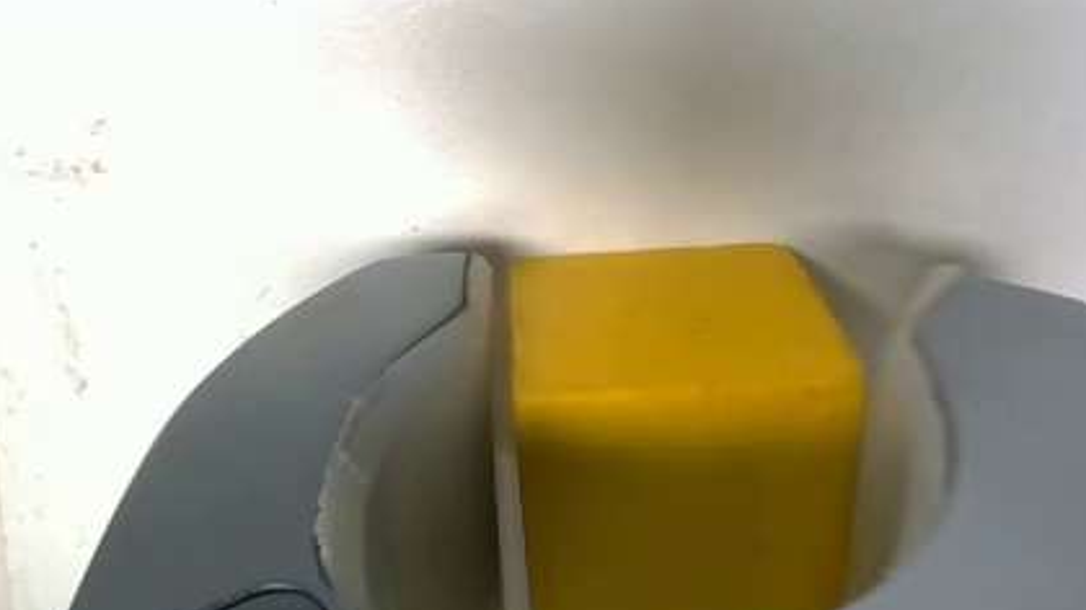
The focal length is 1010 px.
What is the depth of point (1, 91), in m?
0.14
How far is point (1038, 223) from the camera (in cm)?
14.4
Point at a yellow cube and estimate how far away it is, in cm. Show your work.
Pixel: (686, 383)
Opposite edges: (518, 457), (859, 438)
Size in pixels = sqrt((859 - 518)^2 + (457 - 438)^2) = 342 px
True size ≈ 3.7 cm
Depth = focal length * true size / size in pixels = 1010 * 3.7 / 342 = 10.9 cm
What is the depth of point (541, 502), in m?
0.12
